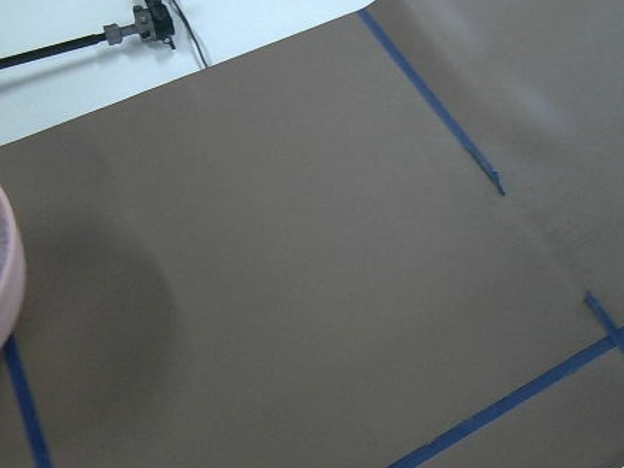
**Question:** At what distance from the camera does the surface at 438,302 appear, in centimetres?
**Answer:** 51 cm

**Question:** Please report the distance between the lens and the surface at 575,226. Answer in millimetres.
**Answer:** 536 mm

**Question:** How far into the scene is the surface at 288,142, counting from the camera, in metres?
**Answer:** 0.58 m

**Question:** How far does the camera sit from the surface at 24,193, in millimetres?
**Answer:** 562 mm

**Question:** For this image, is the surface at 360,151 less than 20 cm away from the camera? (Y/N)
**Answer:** N

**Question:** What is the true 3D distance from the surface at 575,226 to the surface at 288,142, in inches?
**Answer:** 10 in

